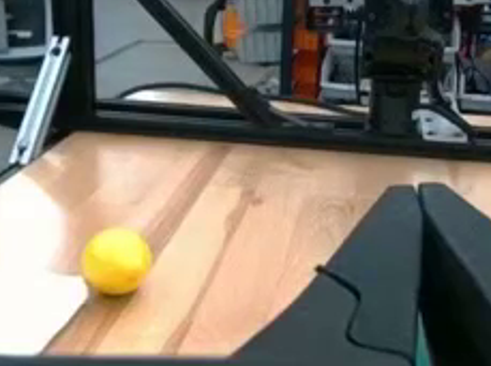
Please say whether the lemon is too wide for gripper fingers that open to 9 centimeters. Nope.
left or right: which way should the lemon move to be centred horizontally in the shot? Right.
